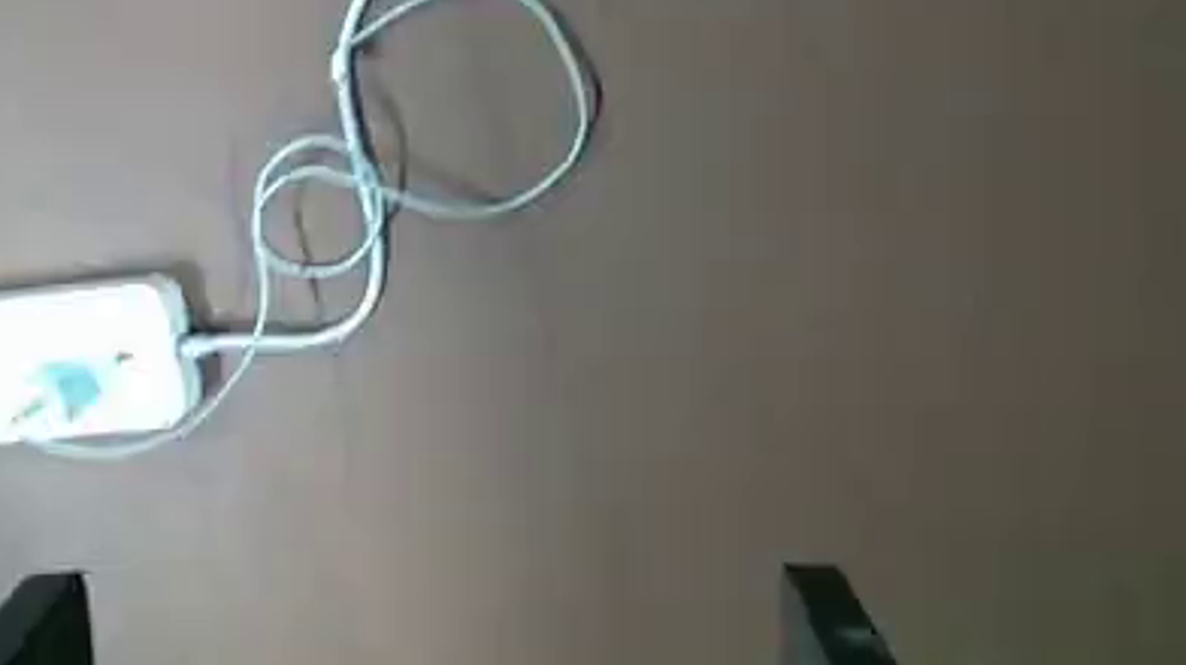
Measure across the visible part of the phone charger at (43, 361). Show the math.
True size ≈ 9.6 cm
Edge pixels: (35, 287), (52, 440)
Apparent size = sqrt((52 - 35)^2 + (440 - 287)^2) = 154 px
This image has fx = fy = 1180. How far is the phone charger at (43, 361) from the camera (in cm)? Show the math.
Distance from the camera = focal length * true size / apparent size = 1180 * 9.6 / 154 = 73.6 cm
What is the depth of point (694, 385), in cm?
68.4
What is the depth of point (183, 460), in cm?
73.6
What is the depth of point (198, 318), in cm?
71.6
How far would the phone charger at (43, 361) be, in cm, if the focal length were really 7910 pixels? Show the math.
Distance from the camera = focal length * true size / apparent size = 7910 * 9.6 / 154 = 493.1 cm
